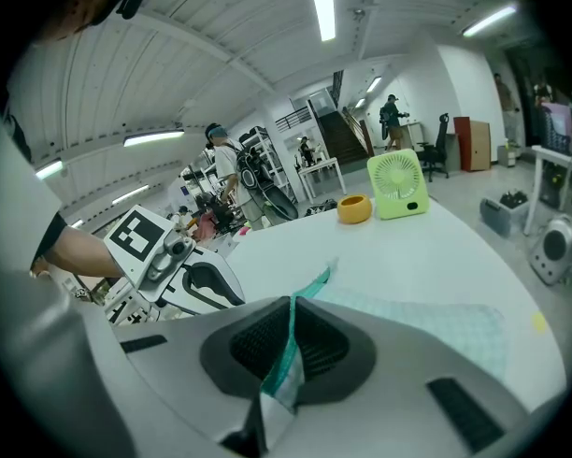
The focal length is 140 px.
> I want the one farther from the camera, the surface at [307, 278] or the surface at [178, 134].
the surface at [178, 134]
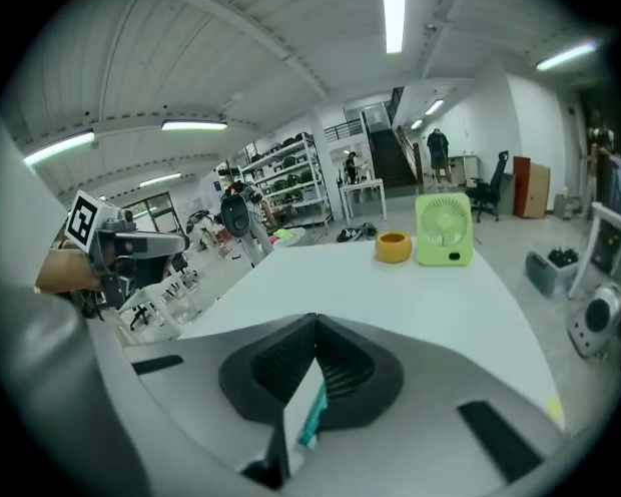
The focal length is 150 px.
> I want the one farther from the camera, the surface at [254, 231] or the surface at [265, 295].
the surface at [254, 231]
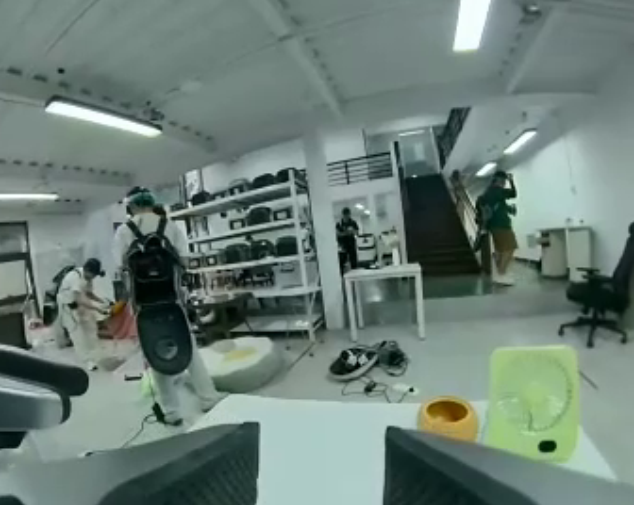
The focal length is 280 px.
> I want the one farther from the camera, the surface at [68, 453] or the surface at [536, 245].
the surface at [536, 245]
